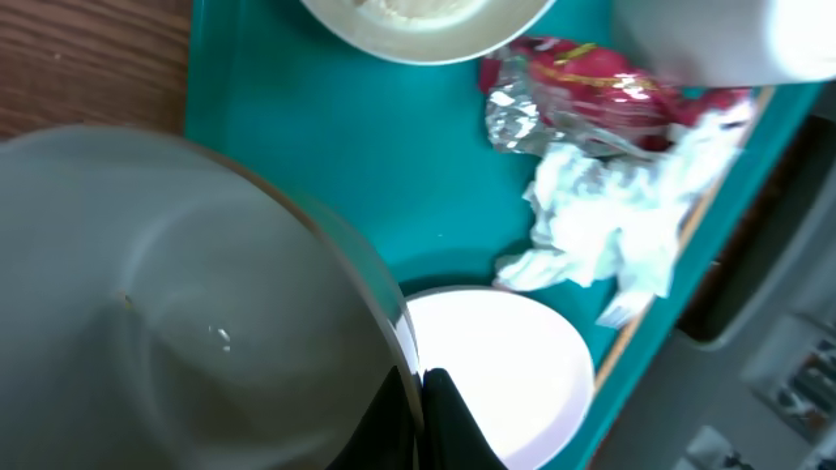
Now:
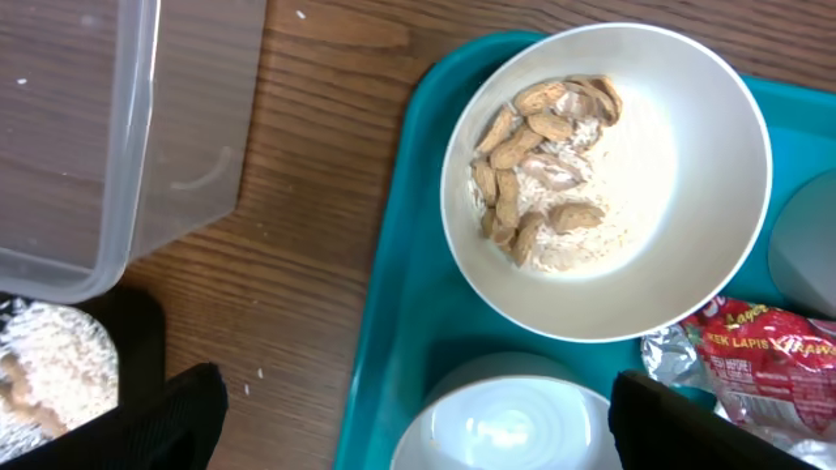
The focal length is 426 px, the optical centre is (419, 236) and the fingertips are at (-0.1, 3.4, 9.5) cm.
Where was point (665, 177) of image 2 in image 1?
out of view
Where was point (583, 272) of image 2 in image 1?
[434, 22]
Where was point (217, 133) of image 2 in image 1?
out of view
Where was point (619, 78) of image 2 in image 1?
out of view
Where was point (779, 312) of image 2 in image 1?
[603, 50]
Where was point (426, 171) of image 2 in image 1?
out of view
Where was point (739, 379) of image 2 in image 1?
[560, 102]
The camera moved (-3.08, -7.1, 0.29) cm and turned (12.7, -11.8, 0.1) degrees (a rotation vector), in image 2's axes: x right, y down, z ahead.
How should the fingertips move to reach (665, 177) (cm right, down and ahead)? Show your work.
In image 1: out of view, so can't triangulate
Estimated depth ≈ 19.2 cm
Right of the camera = (x - centre x) * depth / focal length = (665 - 419) * 19.2 / 426 = 11.1 cm
Down from the camera = (y - centre y) * depth / focal length = (177 - 236) * 19.2 / 426 = -2.7 cm
Offset = (right, down, depth) - fingertips = (11.1, -2.7, 19.2) - (-0.1, 3.4, 9.5) = (11.2, -6.1, 9.7) cm
Would the fingertips close on that exact spot? no
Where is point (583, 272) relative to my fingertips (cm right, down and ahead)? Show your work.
In image 1: (434, 22)
Lens distortion: small
Corrected for the turn = (434, 22) rotated by (-12.7, 11.8, -0.1) degrees = (519, 126)
Disparity in y = 126 - 272 = -146 px
Pixels from centre = 126 - 236 = -110 px
Depth = (focal length * move down - pixels from centre * move ahead) / disparity = (426 * (-7.1) - (-110) * 0.29) / (-146) = (-3024.6 - (-31.9)) / (-146) = -2992.7 / (-146) = 20.5 cm
Right of the camera = (x - centre x) * depth / focal length = (583 - 419) * 20.5 / 426 = 7.9 cm
Down from the camera = (y - centre y) * depth / focal length = (272 - 236) * 20.5 / 426 = 1.7 cm
Offset = (right, down, depth) - fingertips = (7.9, 1.7, 20.5) - (-0.1, 3.4, 9.5) = (8.0, -1.7, 11.0) cm
Would the fingertips close on that exact spot? no
